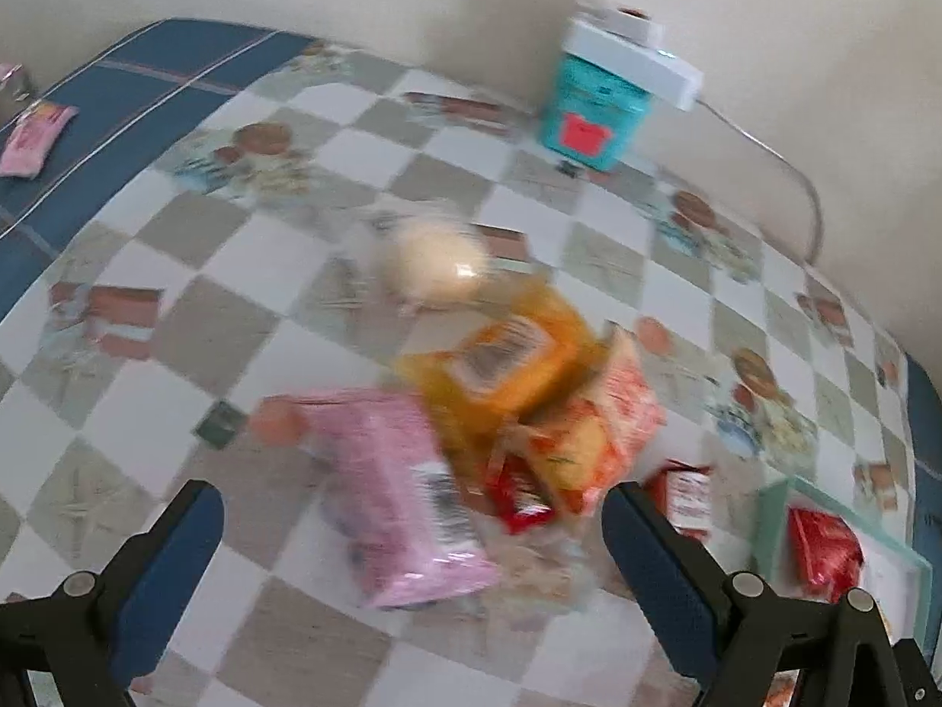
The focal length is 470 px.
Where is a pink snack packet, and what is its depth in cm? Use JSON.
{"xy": [418, 551], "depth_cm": 17.4}
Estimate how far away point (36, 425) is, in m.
0.21
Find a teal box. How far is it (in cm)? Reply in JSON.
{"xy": [595, 110], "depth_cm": 32.7}
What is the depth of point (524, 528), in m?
0.22
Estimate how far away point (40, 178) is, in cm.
29.9
